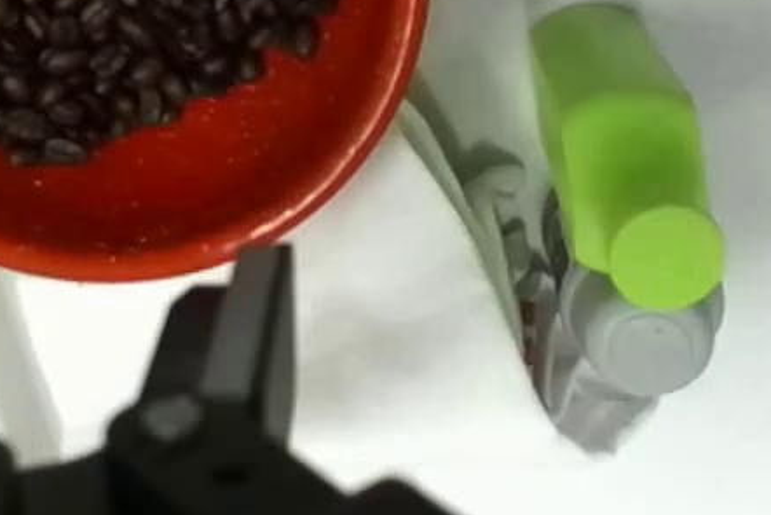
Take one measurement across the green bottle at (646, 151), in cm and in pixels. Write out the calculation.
Real size: about 3.1 cm
Edges: (552, 175), (700, 139)
Size in pixels = sqrt((700 - 552)^2 + (175 - 139)^2) = 152 px
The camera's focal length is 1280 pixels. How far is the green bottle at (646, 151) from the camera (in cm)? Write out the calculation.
Distance = focal length * real size / size in pixels = 1280 * 3.1 / 152 = 26.1 cm
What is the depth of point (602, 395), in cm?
31.1
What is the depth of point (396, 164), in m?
0.33
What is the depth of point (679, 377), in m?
0.30
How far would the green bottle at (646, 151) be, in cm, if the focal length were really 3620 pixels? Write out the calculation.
Distance = focal length * real size / size in pixels = 3620 * 3.1 / 152 = 73.8 cm
